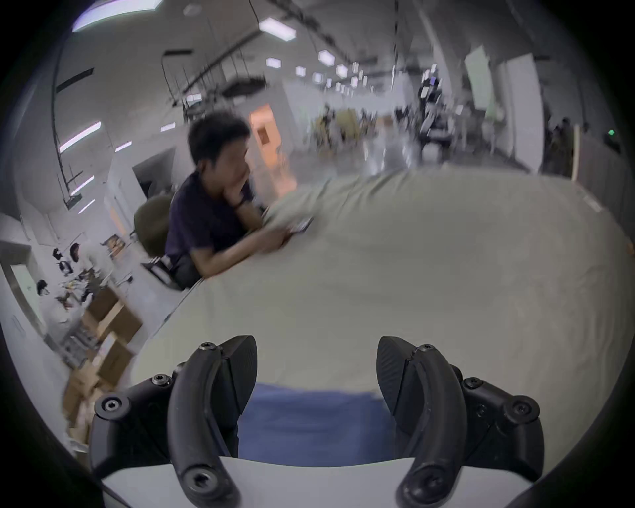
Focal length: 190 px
Find the distance between the surface at (424, 321) and the camera. Use centimetres. Leave out the unit. 25.9
The surface at (252, 282) or the surface at (205, 110), farther from camera? surface at (205, 110)
I wonder if the surface at (286, 249) is further away from the camera than the surface at (287, 110). no
Which is more close to camera, the surface at (443, 138) or the surface at (394, 237)? surface at (394, 237)
What is the Euclidean distance between the surface at (205, 110) and the surface at (287, 110), in centimetres? Leave out the unit. 313.2
distance from the surface at (443, 138) to the surface at (252, 282), in centimetres? Leave out the unit. 400.7
